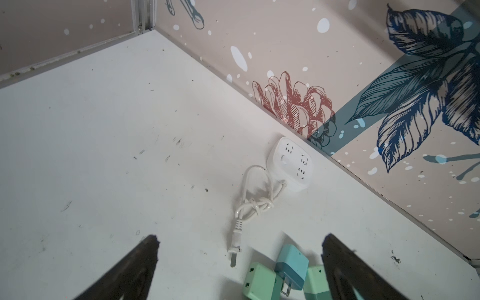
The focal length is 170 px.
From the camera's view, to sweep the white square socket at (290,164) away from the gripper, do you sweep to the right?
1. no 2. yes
2

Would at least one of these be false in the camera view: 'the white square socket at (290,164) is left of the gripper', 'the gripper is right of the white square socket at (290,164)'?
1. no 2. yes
2

